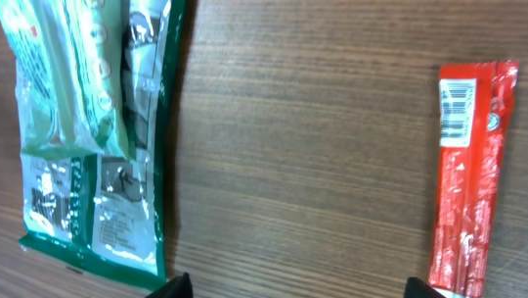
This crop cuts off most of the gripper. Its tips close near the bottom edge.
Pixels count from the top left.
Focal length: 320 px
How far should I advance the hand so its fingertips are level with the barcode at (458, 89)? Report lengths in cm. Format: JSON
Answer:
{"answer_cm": 8.6}
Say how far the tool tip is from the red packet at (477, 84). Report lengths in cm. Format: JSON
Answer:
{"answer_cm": 12.8}
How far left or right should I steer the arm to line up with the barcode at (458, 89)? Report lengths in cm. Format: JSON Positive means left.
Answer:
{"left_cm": -7.8}
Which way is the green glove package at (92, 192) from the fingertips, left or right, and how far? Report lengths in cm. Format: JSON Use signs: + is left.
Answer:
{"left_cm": 16.0}
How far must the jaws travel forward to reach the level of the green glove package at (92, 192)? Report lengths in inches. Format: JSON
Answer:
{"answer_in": 5.7}
